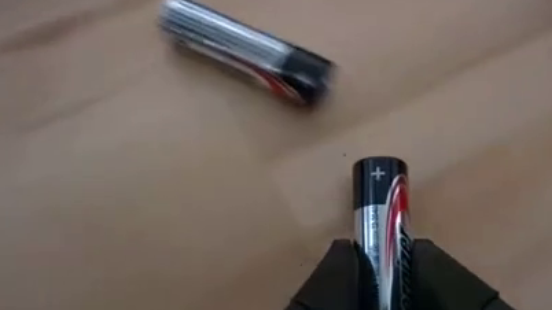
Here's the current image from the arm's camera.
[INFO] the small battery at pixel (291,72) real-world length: 2 inches
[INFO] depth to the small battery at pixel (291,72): 4 inches
